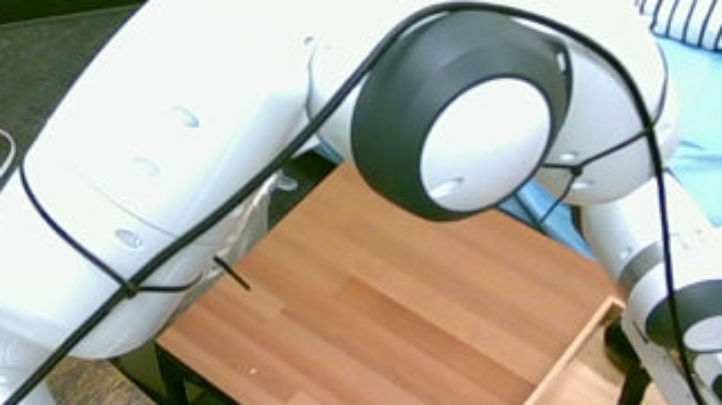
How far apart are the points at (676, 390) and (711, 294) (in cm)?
21.1
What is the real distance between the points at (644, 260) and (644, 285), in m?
0.020
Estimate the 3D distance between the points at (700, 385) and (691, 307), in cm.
17.9
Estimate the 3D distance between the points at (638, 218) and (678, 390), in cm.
21.8
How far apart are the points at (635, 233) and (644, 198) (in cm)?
3.6
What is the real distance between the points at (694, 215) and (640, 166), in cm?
23.2
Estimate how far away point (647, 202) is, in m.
0.740
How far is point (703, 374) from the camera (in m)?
0.782
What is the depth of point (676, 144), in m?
0.546
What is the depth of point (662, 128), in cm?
52.8
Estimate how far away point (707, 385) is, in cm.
78.1
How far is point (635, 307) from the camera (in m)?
0.718
